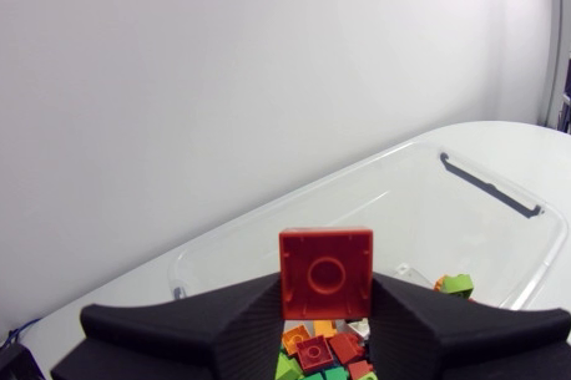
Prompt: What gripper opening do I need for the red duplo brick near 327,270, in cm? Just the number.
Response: 3.2

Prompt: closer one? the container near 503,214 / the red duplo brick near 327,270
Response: red duplo brick

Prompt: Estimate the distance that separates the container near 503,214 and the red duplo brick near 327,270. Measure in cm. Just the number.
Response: 21.6

